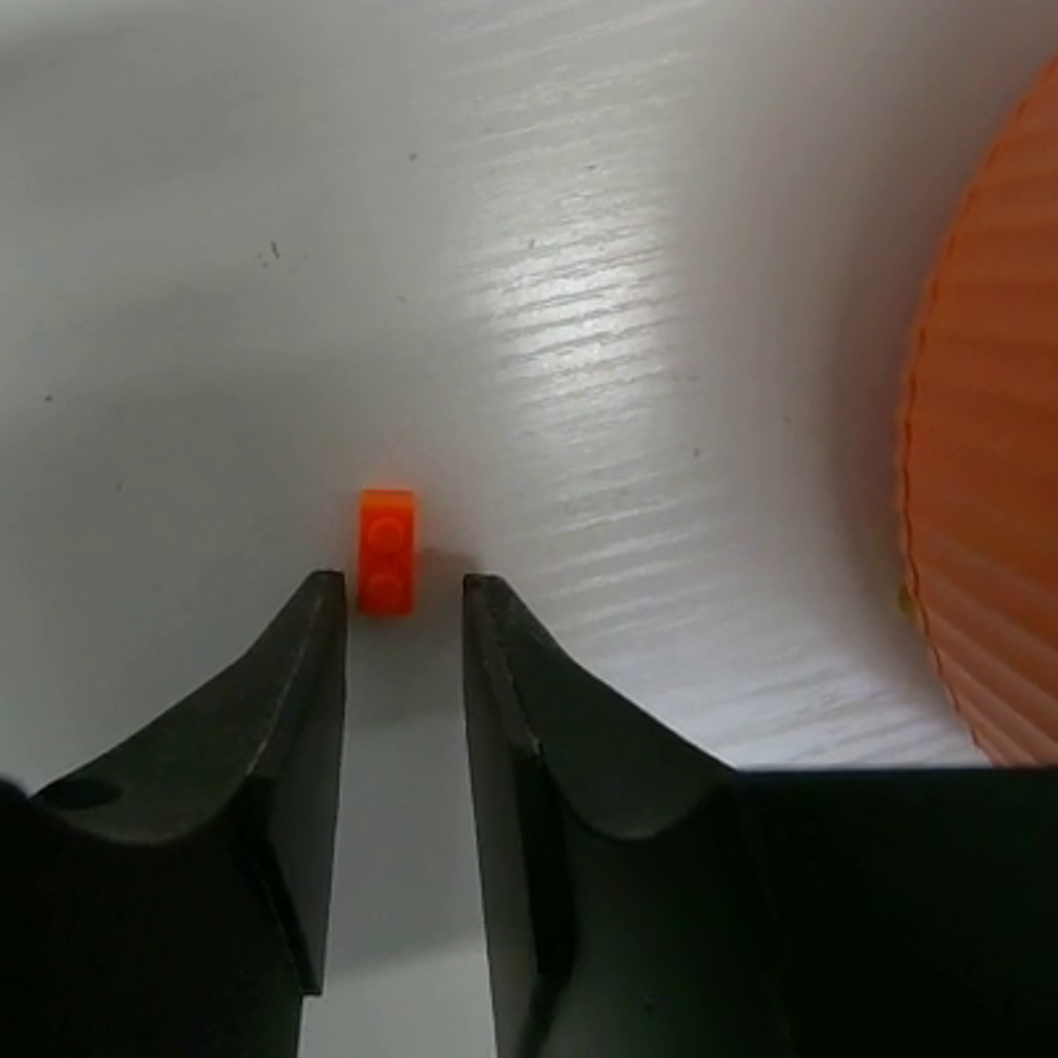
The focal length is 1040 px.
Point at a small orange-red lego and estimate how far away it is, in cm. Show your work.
Position in the image: (388, 511)
Opposite edges: (386, 490), (386, 617)
Span in the image = 617 - 490 = 127 px
True span: about 1.8 cm
Distance = focal length * true span / span in the image = 1040 * 1.8 / 127 = 14.7 cm
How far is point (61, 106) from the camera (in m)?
0.140
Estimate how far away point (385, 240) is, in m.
0.145
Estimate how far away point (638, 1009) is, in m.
0.059
